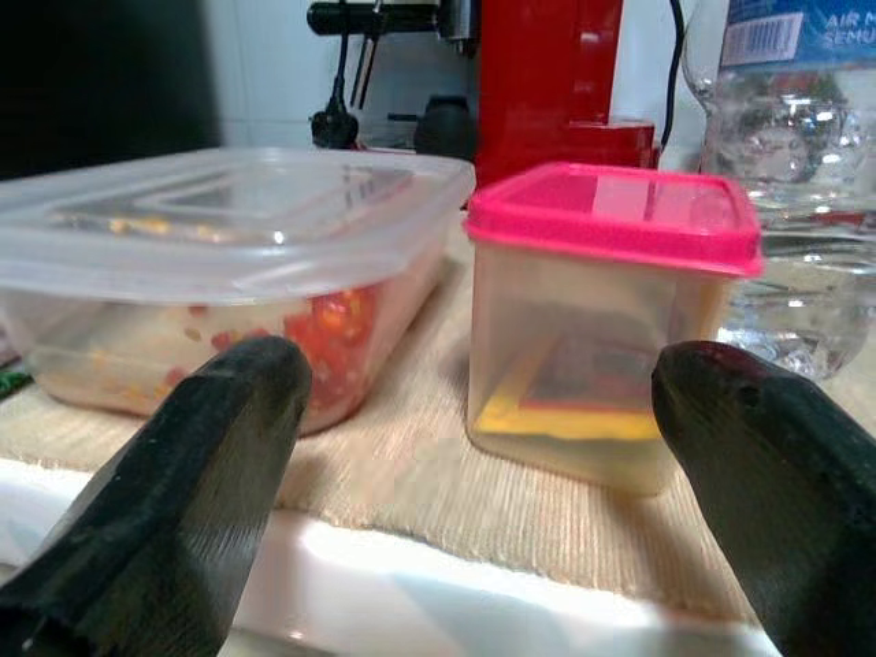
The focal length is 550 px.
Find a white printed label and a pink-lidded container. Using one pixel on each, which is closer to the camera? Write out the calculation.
White printed label: pixel (761, 40), depth ~ 16.4 cm
Pink-lidded container: pixel (607, 266), depth ~ 11.2 cm
Comparison: 11.2 < 16.4
Answer: pink-lidded container
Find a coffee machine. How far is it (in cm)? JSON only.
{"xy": [549, 54], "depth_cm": 40.3}
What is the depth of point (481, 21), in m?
0.408
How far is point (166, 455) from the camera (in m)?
0.061
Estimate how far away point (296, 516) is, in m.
0.130
